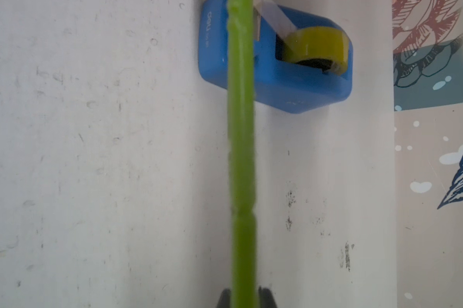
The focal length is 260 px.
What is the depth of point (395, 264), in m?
0.388
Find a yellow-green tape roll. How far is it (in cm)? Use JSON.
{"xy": [316, 46], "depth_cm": 16.8}
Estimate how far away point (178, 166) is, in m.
0.164
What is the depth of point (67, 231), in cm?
12.6
